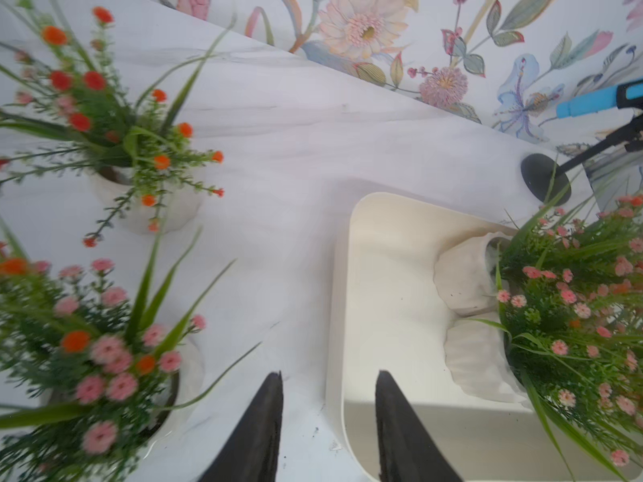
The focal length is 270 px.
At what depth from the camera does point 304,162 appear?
1.269 ft

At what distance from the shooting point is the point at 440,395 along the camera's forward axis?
322mm

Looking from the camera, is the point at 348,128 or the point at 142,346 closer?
the point at 142,346

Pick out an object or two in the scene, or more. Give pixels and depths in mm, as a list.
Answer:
- bench [304, 167]: 385 mm
- box [387, 258]: 366 mm
- boxed pots [471, 275]: 317 mm

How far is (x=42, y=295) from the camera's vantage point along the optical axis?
0.453ft

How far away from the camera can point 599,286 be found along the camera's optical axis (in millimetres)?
228

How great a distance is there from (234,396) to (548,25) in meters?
0.634

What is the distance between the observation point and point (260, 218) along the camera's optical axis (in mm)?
338

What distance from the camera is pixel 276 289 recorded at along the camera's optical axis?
0.313 meters

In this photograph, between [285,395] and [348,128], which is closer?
[285,395]

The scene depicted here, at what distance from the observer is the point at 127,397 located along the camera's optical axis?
0.458 ft

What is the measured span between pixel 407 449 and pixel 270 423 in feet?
0.120

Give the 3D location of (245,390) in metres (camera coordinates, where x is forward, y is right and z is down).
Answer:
(0.270, -0.074, 0.137)

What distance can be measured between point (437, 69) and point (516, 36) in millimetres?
119

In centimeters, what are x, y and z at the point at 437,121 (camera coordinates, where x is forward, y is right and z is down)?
(50.4, 22.2, -21.4)

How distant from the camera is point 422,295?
36.1 centimetres

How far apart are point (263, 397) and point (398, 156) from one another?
0.430 metres

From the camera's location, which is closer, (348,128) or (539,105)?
(348,128)
